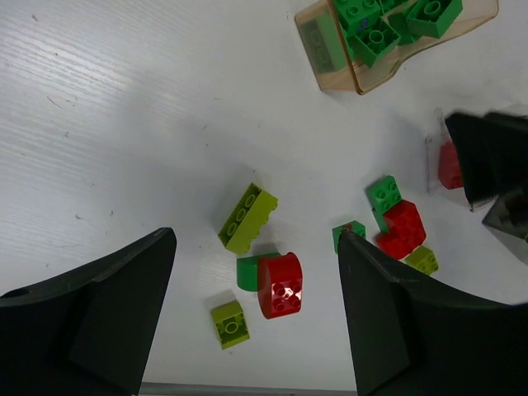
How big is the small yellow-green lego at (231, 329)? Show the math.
Actual span ≈ 4.2 cm
Opposite edges: (224, 305), (236, 343)
Span in the image = √((236 - 224)² + (343 - 305)²) = 40 px
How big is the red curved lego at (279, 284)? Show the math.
Actual span ≈ 5.5 cm
Opposite edges: (278, 256), (281, 315)
Span in the image = √((281 - 278)² + (315 - 256)²) = 59 px
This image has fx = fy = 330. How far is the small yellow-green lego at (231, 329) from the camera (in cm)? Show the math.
Depth = focal length × actual span / span in the image = 330 × 4.2 / 40 = 34.6 cm
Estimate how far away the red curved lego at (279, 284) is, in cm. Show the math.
Depth = focal length × actual span / span in the image = 330 × 5.5 / 59 = 30.8 cm
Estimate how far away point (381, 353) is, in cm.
8.7
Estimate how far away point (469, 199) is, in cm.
26.0
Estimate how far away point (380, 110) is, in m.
0.35
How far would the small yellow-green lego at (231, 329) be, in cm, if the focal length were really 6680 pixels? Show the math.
Depth = focal length × actual span / span in the image = 6680 × 4.2 / 40 = 701.4 cm
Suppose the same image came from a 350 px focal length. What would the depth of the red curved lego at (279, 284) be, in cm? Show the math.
Depth = focal length × actual span / span in the image = 350 × 5.5 / 59 = 32.6 cm
